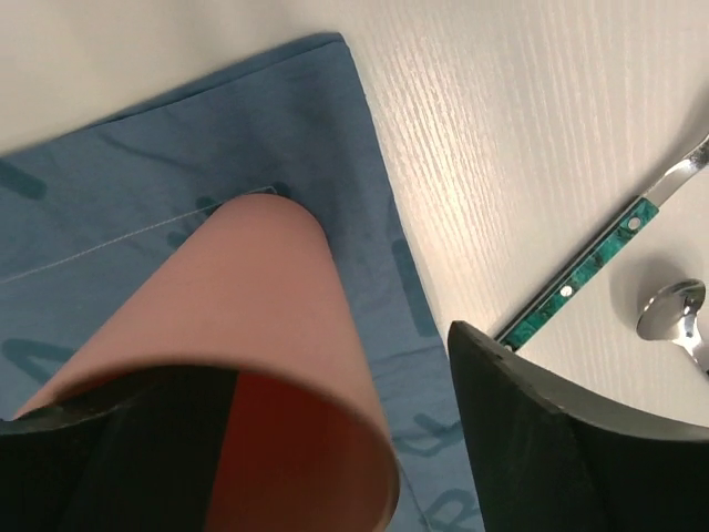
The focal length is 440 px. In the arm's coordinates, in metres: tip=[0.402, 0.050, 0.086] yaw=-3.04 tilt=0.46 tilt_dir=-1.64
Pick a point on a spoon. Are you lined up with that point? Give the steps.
Spoon: at (668, 318)
Going straight down, the gripper lands at: (333, 253)
Error right in the image: about 0.177 m
Error up in the image: about -0.035 m
Image right, in the arm's axes = (cos(yaw), sin(yaw)) = (cos(-3.04), sin(-3.04)) = (-0.995, -0.101)
Image up, in the arm's axes = (-sin(yaw), cos(yaw)) = (0.101, -0.995)
Move = error right * image right + error up * image up = 0.177 * (-0.995, -0.101) + (-0.035) * (0.101, -0.995) = (-0.180, 0.017) m
Goal = tip + move = (0.402, 0.050) + (-0.180, 0.017) = (0.222, 0.067) m
Length of the move = sqrt((-0.180)^2 + 0.017^2) = 0.181 m
Lined up (within 0.02 m)? 0.181 >= 0.02, so no
